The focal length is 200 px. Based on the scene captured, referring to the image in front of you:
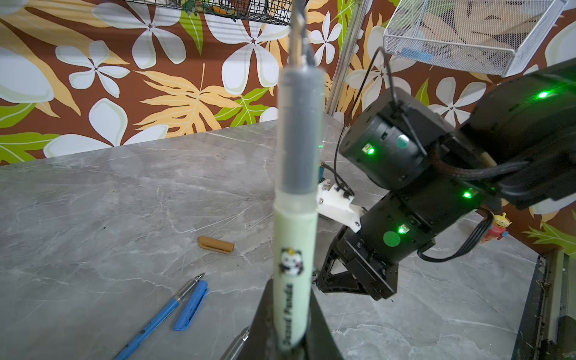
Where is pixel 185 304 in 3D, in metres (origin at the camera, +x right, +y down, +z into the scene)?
(-0.134, 0.156, 0.267)

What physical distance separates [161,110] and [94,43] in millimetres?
154

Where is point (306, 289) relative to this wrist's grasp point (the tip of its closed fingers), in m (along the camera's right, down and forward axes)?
(0.007, -0.019, -0.033)

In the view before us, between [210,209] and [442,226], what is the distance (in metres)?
0.353

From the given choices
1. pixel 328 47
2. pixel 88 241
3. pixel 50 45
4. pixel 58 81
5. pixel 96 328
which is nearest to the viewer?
pixel 96 328

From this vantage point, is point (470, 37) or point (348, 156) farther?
point (470, 37)

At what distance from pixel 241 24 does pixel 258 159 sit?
1.009ft

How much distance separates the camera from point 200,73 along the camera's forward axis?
0.498m

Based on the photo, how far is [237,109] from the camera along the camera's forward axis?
0.612 meters

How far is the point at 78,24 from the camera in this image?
13.48 inches

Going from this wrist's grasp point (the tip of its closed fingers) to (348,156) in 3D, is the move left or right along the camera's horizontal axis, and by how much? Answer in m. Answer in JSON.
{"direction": "right", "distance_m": 0.055}

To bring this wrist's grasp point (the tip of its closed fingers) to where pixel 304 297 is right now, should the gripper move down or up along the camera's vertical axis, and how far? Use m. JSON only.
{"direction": "up", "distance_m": 0.017}

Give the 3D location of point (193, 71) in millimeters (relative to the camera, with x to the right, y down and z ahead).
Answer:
(-225, -239, 486)

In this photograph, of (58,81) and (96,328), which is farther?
(58,81)

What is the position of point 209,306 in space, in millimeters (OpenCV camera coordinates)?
(-104, 161, 271)

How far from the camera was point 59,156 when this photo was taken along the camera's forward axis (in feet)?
1.370

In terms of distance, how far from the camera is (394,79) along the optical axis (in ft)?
2.119

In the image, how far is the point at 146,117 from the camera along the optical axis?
0.481m

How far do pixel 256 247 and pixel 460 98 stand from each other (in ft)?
2.046

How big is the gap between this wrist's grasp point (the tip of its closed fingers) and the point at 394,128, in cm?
13.8

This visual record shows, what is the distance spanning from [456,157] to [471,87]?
0.528 metres

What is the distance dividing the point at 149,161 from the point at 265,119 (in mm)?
373

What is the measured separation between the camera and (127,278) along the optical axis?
27.9 centimetres

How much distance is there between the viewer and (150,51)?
41.7cm

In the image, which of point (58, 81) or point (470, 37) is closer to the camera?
point (58, 81)

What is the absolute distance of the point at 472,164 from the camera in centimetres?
15.0

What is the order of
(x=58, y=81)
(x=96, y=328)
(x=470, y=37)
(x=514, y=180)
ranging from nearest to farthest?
1. (x=514, y=180)
2. (x=96, y=328)
3. (x=58, y=81)
4. (x=470, y=37)
